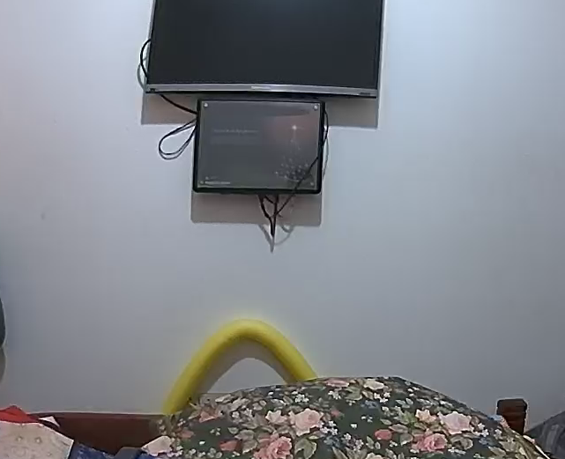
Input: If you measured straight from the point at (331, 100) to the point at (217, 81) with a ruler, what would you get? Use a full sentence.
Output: The estimated distance from the point at (217, 81) to the point at (331, 100) is 0.37 m.
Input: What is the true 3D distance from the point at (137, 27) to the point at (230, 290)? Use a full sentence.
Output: As the crow flies, the point at (137, 27) to the point at (230, 290) is 0.93 m.
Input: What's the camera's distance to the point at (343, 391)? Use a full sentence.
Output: Measured from the camera, the point at (343, 391) is 0.94 m away.
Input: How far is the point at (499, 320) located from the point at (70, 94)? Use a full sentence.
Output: Measured in 3D, the distance from the point at (499, 320) to the point at (70, 94) is 1.67 m.
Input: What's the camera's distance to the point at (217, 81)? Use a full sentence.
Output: From where the picture was taken, the point at (217, 81) is about 1.63 m away.
